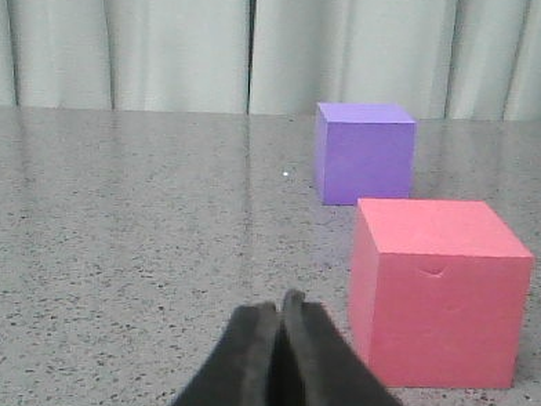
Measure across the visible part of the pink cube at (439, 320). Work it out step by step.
True span ≈ 8.0 cm
Endpoints: (438, 386), (443, 201)
Span in pixels = √((443 - 438)² + (386 - 201)²) = 185 px
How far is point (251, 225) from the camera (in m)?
0.431
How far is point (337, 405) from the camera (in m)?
0.083
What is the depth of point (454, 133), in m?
0.678
